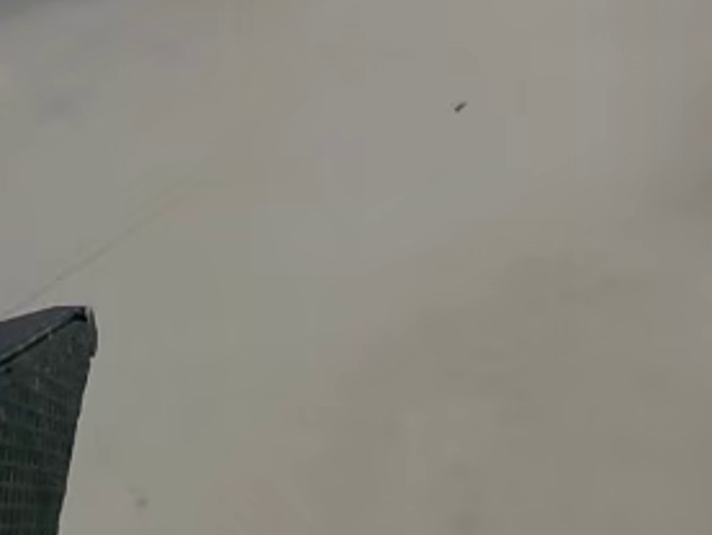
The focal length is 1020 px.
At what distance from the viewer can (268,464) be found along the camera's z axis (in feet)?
0.861

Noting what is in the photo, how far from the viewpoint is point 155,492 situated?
26.4cm

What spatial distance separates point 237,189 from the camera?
388mm

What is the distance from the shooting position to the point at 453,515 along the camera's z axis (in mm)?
234

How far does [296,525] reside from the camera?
0.243m
